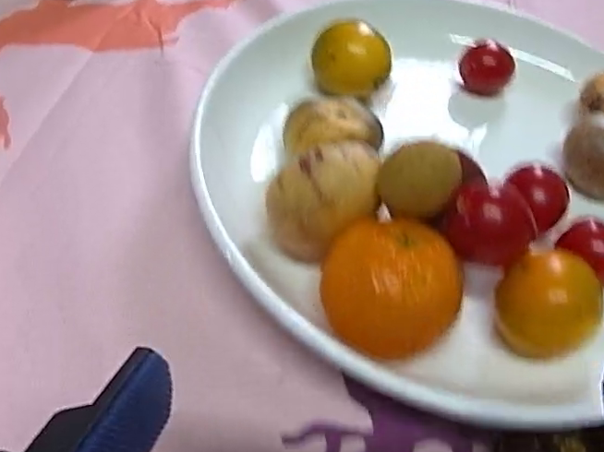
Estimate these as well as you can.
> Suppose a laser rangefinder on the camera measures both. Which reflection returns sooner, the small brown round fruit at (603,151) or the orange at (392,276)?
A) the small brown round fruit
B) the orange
B
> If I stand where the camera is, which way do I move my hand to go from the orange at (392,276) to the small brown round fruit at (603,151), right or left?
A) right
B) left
A
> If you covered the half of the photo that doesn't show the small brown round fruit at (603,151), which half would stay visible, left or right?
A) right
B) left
A
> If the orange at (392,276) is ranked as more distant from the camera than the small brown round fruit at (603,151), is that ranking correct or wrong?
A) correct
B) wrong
B
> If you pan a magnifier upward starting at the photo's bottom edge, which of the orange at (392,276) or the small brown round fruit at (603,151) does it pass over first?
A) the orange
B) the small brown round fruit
A
